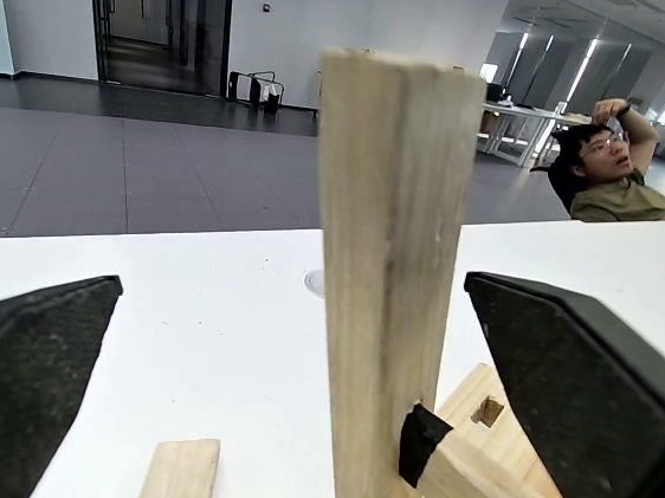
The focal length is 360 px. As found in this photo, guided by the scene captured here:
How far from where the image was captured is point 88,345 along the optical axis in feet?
0.259

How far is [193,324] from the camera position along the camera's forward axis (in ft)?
1.045

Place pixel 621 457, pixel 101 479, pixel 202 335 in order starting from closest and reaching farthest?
pixel 621 457, pixel 101 479, pixel 202 335

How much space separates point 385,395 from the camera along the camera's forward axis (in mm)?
80

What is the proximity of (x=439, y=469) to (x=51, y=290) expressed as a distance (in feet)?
0.341

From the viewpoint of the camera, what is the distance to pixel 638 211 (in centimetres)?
107.3

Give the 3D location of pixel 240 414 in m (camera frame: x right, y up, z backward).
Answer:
(-0.065, -0.118, -0.244)

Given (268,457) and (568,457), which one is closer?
(568,457)

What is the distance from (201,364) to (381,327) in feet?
0.825

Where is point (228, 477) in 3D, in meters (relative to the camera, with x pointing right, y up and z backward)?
(-0.062, -0.137, -0.202)

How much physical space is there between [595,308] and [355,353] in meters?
0.045

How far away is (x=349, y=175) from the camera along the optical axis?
0.059 metres

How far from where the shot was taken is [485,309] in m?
0.087

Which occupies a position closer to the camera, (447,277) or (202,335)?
(447,277)

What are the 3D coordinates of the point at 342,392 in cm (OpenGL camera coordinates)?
(0.2, -3.4, -8.2)

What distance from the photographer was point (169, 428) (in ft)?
0.731

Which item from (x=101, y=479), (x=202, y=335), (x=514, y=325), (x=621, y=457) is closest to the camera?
(x=621, y=457)

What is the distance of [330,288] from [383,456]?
0.047 metres

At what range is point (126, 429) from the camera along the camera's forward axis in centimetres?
21.6

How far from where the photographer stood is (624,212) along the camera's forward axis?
1080 mm

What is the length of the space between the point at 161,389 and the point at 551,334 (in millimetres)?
262

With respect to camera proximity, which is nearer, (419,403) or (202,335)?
(419,403)
